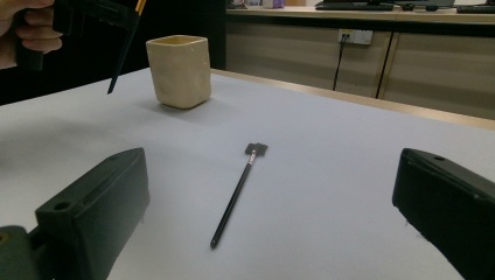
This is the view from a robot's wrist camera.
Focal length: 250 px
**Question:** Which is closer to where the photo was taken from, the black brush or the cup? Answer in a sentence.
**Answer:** In the comparison between the black brush and the cup, the closer to the camera is the black brush.

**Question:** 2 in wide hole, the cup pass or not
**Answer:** No

